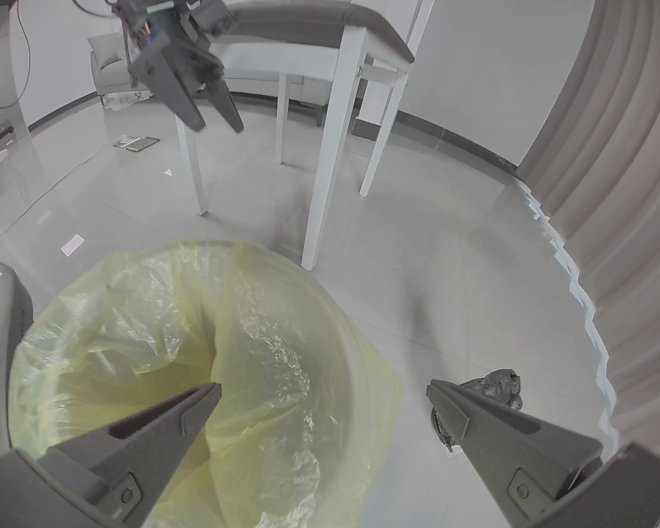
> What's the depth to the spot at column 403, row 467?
22.6 cm
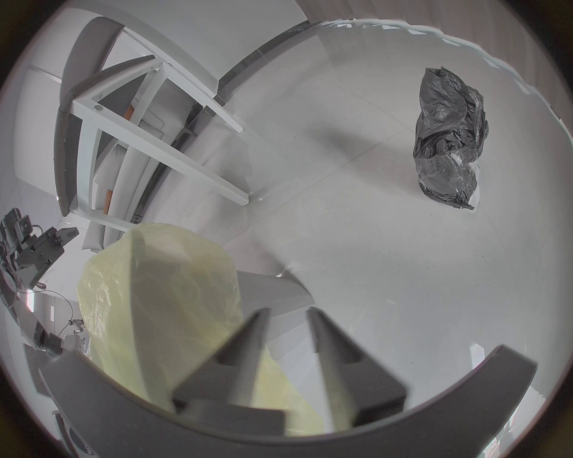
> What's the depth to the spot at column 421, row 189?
17.0 cm
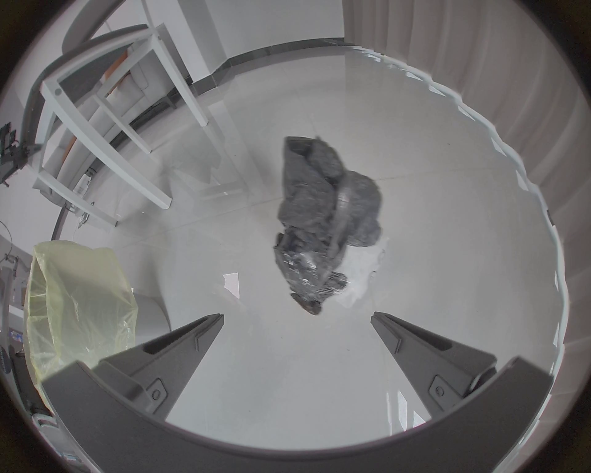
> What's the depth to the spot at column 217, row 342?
20.9 cm
